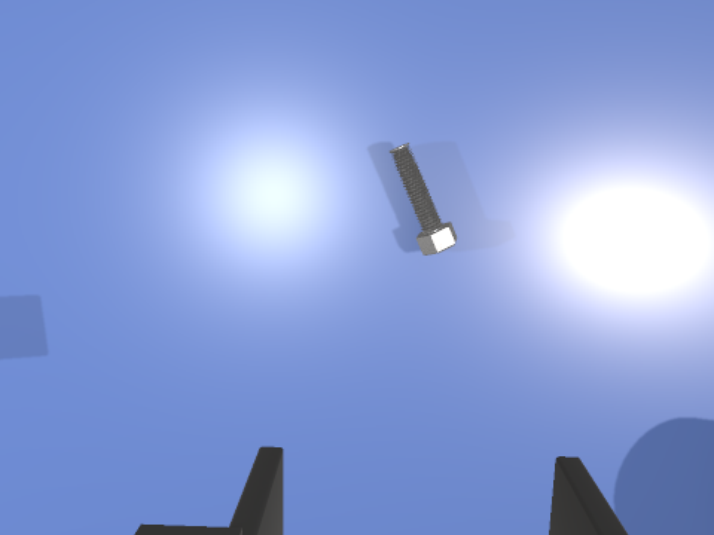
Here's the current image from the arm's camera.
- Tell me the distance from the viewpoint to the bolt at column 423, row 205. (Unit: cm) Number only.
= 25.2
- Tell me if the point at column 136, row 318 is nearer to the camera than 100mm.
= no
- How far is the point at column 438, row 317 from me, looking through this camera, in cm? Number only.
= 27.3
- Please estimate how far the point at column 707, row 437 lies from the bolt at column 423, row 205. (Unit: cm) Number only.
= 21.0
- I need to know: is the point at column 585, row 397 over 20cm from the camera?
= yes
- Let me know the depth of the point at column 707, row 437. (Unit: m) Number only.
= 0.315
